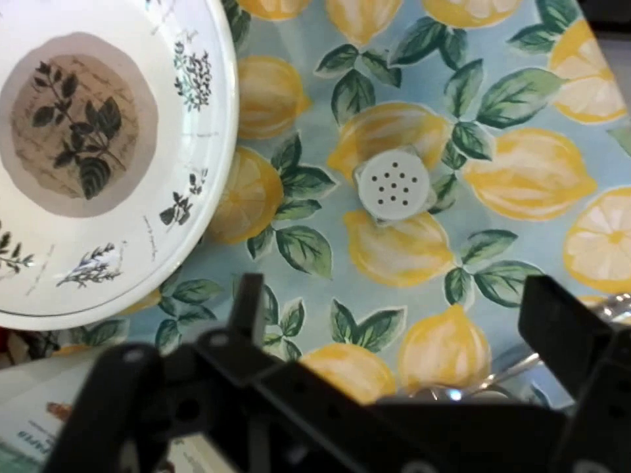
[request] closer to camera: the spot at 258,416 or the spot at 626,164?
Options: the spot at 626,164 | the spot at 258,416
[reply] the spot at 258,416
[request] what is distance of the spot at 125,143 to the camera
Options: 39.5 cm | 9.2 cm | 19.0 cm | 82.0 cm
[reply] 39.5 cm
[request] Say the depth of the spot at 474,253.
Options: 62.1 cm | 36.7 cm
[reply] 36.7 cm
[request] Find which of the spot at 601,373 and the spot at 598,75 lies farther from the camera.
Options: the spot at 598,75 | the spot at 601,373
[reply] the spot at 598,75
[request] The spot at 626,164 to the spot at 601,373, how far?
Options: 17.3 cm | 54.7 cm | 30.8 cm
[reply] 30.8 cm
